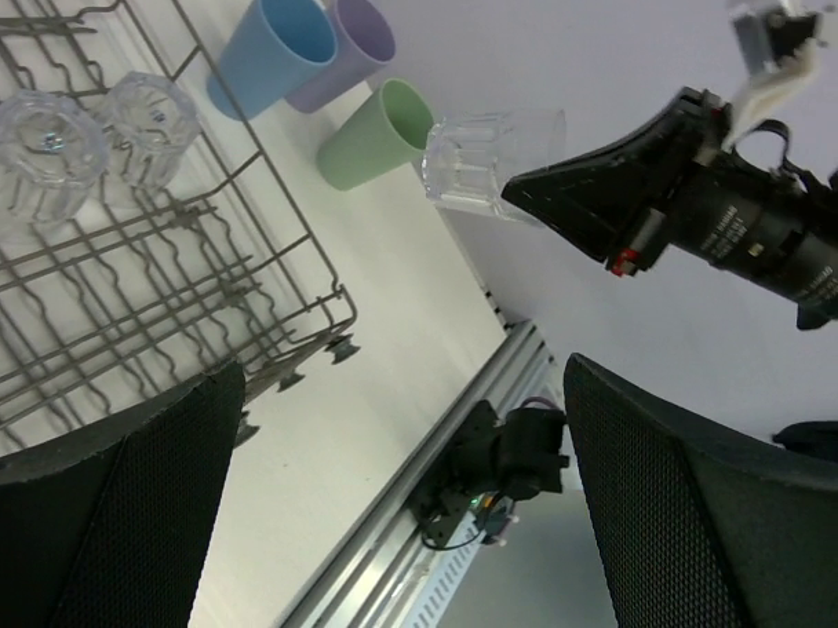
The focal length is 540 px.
On which side of the blue cup, right or left as the camera sees it, should a brace go so it doesn't tip when the gripper pushes it sideways? Answer: left
If the camera turned away from the blue cup by mistake, from which edge of the view would the blue cup leave, right or left? Answer: left
Would turning the camera right reduce the error in centring the rack at (80, 324)? Answer: no
